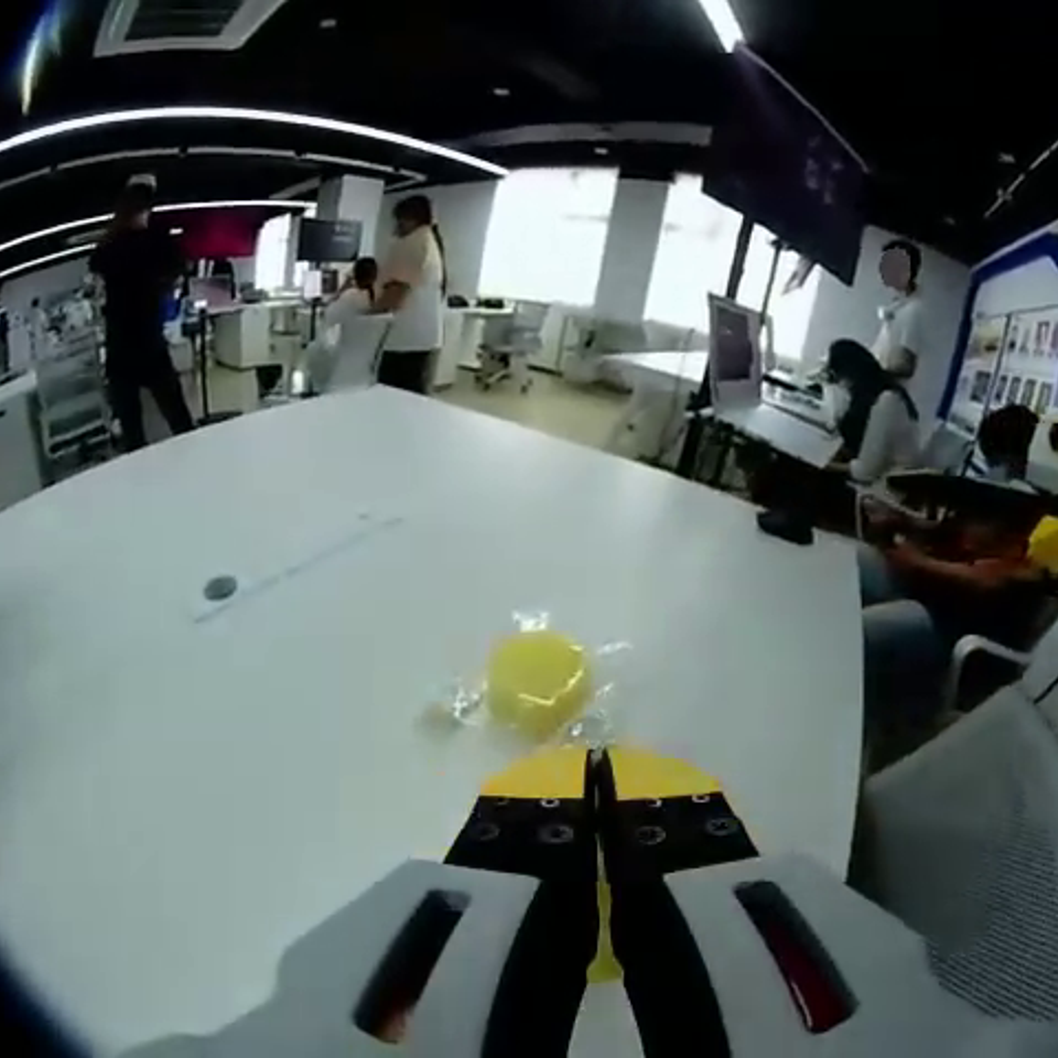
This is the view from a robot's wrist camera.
Quick one: depth of the round yellow silicone block?
A. 0.16 m
B. 0.33 m
C. 0.04 m
D. 0.08 m
Answer:
B. 0.33 m
How much jaw opening does the round yellow silicone block require?
A. 0.08 m
B. 0.15 m
Answer:
A. 0.08 m
